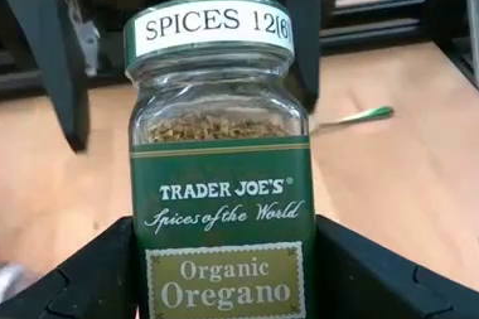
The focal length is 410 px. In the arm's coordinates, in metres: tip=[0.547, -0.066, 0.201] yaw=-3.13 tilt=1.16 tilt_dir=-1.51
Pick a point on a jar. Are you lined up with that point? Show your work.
Jar: at (221, 165)
Spot straight below the gripper: (218, 229)
Gap right in the image ≈ 0.001 m
Gap up in the image ≈ -0.006 m (measured parallel to the ground, though from here the point appears above the landing spot)
Image right, in the arm's axes = (cos(yaw), sin(yaw)) = (cos(-3.13), sin(-3.13)) = (-1.000, -0.012)
Image up, in the arm's axes = (-sin(yaw), cos(yaw)) = (0.012, -1.000)
Move = gap right · image right + gap up · image up = 0.001 · (-1.000, -0.012) + (-0.006) · (0.012, -1.000) = (-0.001, 0.006) m
Goal = tip + move = (0.547, -0.066) + (-0.001, 0.006) = (0.546, -0.060) m
Length of the move = √((-0.001)² + 0.006²) = 0.006 m
Lined up (within 0.02 m)? 0.006 < 0.02, so yes
